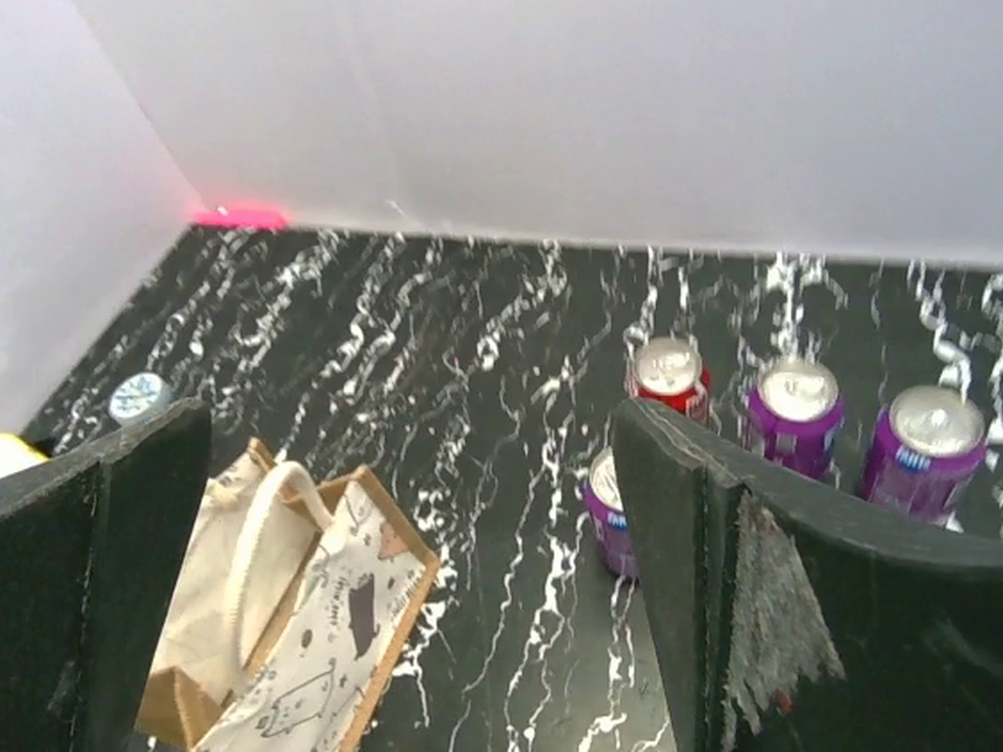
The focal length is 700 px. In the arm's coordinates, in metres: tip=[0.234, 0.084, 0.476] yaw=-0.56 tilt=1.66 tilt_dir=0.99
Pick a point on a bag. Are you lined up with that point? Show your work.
Bag: pixel (298, 619)
Going straight down, the gripper lands: below the picture
Offset right in the picture ≈ -0.173 m
Offset up in the picture ≈ 0.096 m
Picture right, in the arm's axes = (cos(yaw), sin(yaw)) = (cos(-0.56), sin(-0.56)) = (0.847, -0.531)
Picture up, in the arm's axes = (-sin(yaw), cos(yaw)) = (0.531, 0.847)
Move = offset right × picture right + offset up × picture up = -0.173 × (0.847, -0.531) + 0.096 × (0.531, 0.847) = (-0.096, 0.173) m
Target = tip + move = (0.234, 0.084) + (-0.096, 0.173) = (0.138, 0.257) m
Distance to move = √((-0.096)² + 0.173²) = 0.198 m
Lined up (within 0.02 m)? 0.198 ≥ 0.02, so no
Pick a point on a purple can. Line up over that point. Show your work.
Purple can: pixel (603, 498)
Going straight down, the gripper lands: below the picture
Offset right in the picture ≈ 0.034 m
Offset up in the picture ≈ 0.171 m
Picture right, in the arm's axes = (cos(yaw), sin(yaw)) = (cos(-0.56), sin(-0.56)) = (0.847, -0.531)
Picture up, in the arm's axes = (-sin(yaw), cos(yaw)) = (0.531, 0.847)
Move = offset right × picture right + offset up × picture up = 0.034 × (0.847, -0.531) + 0.171 × (0.531, 0.847) = (0.120, 0.127) m
Target = tip + move = (0.234, 0.084) + (0.120, 0.127) = (0.354, 0.211) m
Distance to move = √(0.120² + 0.127²) = 0.175 m
Lined up already (within 0.02 m)? 0.175 ≥ 0.02, so no
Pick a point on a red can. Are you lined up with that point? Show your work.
Red can: pixel (667, 369)
Going straight down, the gripper lands: below the picture
Offset right in the picture ≈ 0.103 m
Offset up in the picture ≈ 0.273 m
Picture right, in the arm's axes = (cos(yaw), sin(yaw)) = (cos(-0.56), sin(-0.56)) = (0.847, -0.531)
Picture up, in the arm's axes = (-sin(yaw), cos(yaw)) = (0.531, 0.847)
Move = offset right × picture right + offset up × picture up = 0.103 × (0.847, -0.531) + 0.273 × (0.531, 0.847) = (0.232, 0.177) m
Target = tip + move = (0.234, 0.084) + (0.232, 0.177) = (0.466, 0.261) m
Distance to move = √(0.232² + 0.177²) = 0.292 m
Lined up (within 0.02 m)? 0.292 ≥ 0.02, so no
